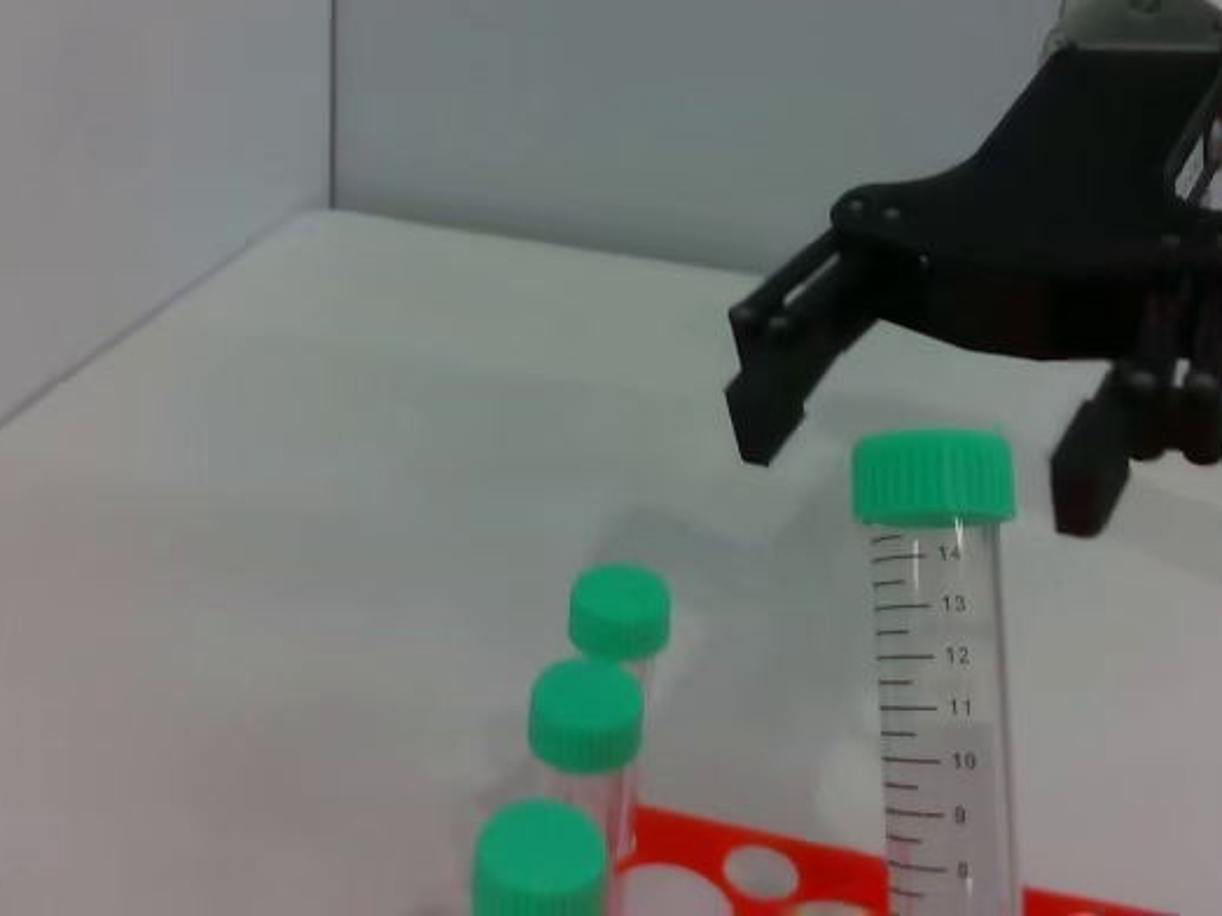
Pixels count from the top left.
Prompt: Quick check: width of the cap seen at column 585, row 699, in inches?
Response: 0.8 in

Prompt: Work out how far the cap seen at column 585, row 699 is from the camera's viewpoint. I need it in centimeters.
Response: 25.8 cm

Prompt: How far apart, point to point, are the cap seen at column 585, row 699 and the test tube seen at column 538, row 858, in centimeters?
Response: 4.0 cm

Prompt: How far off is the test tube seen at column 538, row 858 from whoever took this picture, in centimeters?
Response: 22.2 cm

